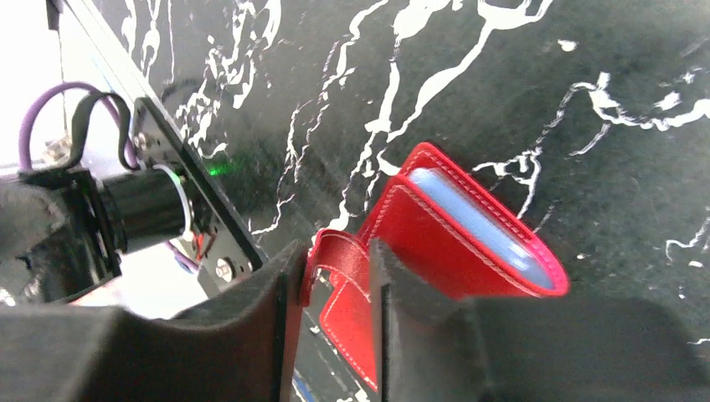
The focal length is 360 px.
**Question:** Tell me whether the red card holder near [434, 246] is left or right of the end effector.
1) right 2) left
**Answer:** 1

